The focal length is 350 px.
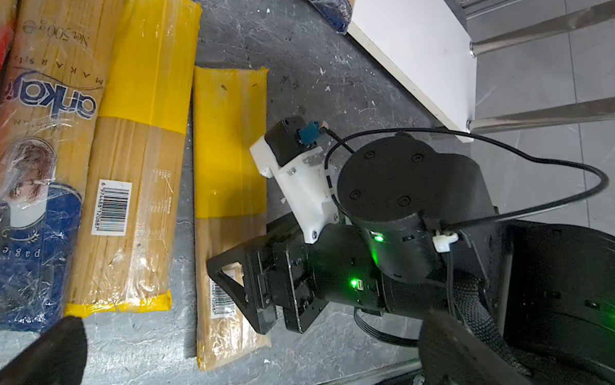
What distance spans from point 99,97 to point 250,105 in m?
0.150

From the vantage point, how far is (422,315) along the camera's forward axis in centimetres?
24.6

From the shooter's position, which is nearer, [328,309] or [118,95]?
[118,95]

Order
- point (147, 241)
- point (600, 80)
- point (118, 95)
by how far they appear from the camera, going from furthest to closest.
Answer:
point (600, 80) → point (147, 241) → point (118, 95)

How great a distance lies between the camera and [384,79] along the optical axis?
0.592m

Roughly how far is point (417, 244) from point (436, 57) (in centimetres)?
47.6

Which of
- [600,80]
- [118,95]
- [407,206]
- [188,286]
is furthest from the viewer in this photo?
[600,80]

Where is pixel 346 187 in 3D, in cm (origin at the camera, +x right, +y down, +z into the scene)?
(2.1, -0.4, 20.8)

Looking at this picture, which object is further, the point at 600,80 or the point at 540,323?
the point at 600,80

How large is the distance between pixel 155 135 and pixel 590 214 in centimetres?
83.0

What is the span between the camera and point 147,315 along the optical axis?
301 millimetres

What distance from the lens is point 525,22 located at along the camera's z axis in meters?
0.847

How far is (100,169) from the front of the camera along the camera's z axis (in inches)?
9.60

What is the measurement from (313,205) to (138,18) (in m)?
0.208

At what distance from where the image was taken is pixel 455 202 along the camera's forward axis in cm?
17.9

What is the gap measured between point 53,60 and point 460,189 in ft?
0.874

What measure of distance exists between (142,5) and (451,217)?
0.903 ft

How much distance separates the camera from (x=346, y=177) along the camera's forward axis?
211 millimetres

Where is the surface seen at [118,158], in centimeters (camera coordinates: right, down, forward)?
(-14.9, -2.5, 25.1)

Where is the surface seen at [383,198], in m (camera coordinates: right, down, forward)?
(0.038, 0.001, 0.194)

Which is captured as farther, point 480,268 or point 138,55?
point 138,55

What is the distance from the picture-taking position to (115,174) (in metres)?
0.250

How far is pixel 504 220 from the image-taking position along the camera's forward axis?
23.6 centimetres
